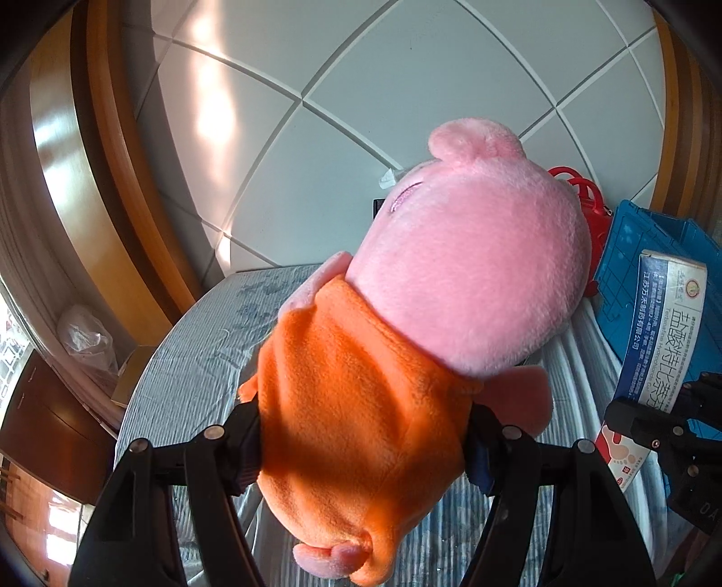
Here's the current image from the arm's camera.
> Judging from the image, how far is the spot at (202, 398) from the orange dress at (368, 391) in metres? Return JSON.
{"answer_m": 0.531}
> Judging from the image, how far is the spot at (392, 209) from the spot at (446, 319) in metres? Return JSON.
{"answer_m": 0.041}
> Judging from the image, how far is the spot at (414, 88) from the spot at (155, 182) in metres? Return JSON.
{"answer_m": 0.721}
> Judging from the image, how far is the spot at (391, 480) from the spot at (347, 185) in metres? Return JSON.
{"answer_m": 0.640}
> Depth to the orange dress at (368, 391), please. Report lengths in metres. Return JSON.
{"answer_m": 0.081}
